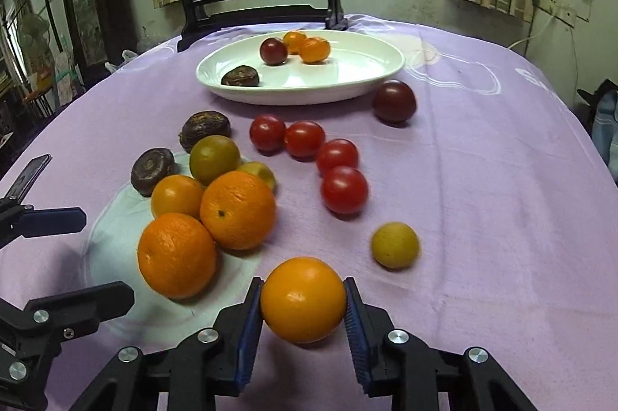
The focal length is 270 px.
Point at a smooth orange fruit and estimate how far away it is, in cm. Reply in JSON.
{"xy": [303, 299], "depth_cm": 9.8}
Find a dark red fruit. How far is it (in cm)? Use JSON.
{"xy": [394, 100], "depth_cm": 21.5}
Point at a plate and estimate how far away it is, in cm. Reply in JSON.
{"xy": [362, 60], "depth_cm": 32.0}
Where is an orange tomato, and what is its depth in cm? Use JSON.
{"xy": [313, 50], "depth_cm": 30.4}
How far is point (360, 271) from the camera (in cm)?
14.6
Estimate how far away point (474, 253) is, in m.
0.143
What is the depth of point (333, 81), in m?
0.282
